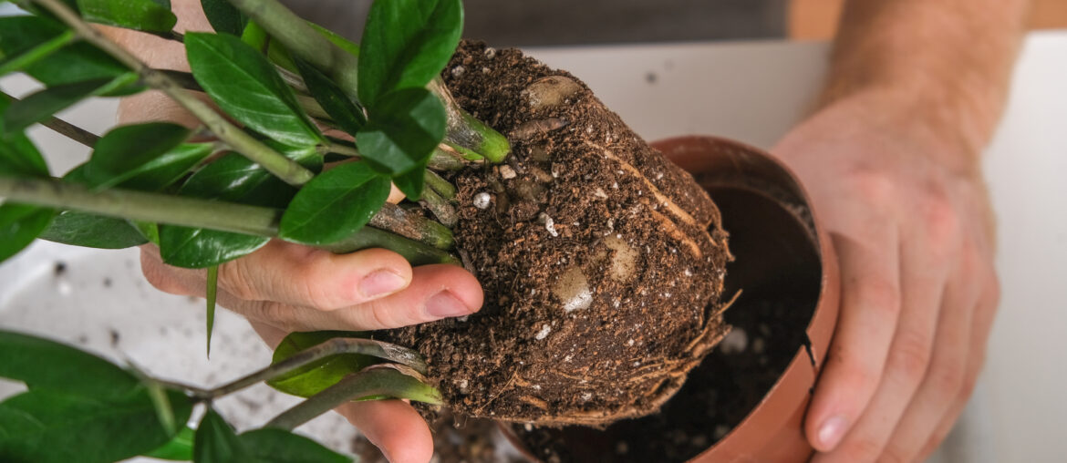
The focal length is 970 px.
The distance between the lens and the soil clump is 35.5 cm.
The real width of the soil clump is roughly 13.7 cm.
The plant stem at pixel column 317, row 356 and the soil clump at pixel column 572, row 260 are 9.9 cm apart.
